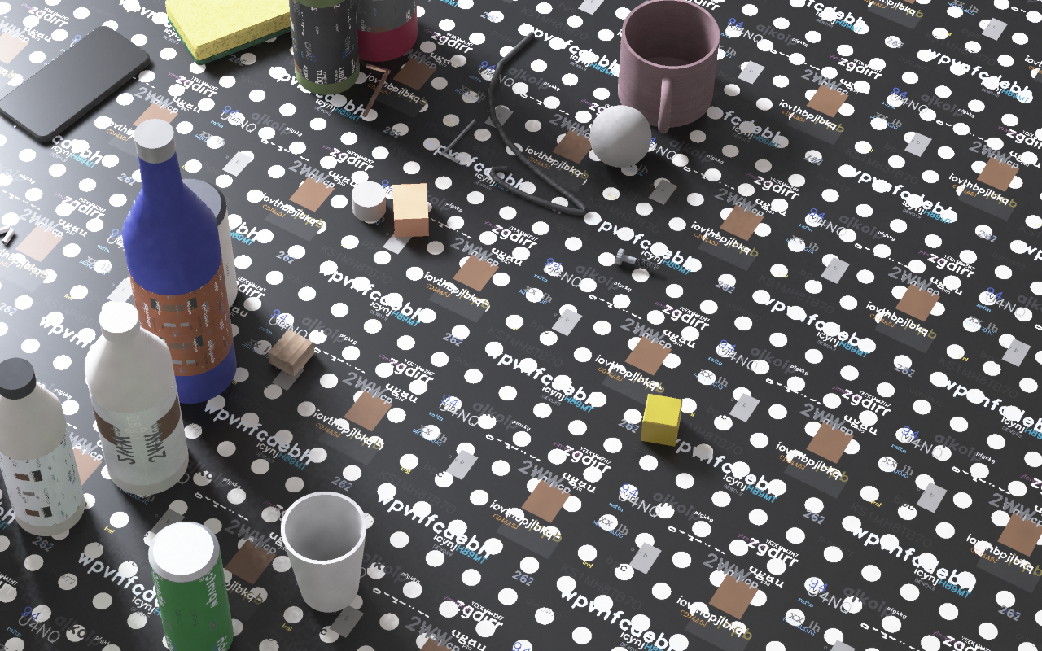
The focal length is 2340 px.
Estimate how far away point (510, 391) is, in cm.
200.4
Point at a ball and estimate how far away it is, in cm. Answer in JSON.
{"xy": [620, 136], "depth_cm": 211.5}
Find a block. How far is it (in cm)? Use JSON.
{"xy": [291, 352], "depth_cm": 200.4}
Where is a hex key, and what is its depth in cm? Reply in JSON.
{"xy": [455, 141], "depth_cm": 217.0}
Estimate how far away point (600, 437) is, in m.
1.976
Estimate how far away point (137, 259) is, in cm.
184.7
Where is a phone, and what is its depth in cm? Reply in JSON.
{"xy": [73, 84], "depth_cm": 219.9}
